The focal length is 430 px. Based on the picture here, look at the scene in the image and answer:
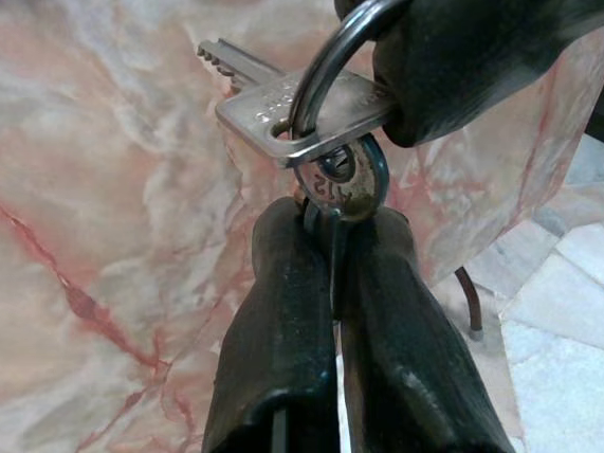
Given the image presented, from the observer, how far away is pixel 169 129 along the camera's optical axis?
0.26 meters

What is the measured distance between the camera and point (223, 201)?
32.4 centimetres

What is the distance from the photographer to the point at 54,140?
9.02 inches

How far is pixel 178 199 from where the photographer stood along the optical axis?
0.30m

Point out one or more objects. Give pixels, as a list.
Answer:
- steel ring (306,110)

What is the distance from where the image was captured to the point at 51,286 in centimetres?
27.9

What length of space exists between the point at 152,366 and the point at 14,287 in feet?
0.52

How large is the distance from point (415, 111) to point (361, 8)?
17mm

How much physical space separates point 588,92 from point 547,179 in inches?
5.90

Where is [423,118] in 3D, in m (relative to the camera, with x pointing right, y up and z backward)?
(0.018, 0.017, -0.065)

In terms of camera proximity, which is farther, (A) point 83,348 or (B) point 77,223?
(A) point 83,348

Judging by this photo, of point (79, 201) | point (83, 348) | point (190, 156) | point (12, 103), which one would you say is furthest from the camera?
point (83, 348)

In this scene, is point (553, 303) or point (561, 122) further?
point (553, 303)

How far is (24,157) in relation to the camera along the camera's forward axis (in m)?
0.23

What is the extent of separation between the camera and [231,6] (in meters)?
0.24

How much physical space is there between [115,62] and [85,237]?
0.376ft

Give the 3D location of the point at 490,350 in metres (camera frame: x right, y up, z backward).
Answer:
(0.370, -0.246, -0.849)

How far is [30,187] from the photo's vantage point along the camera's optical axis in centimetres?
23.6
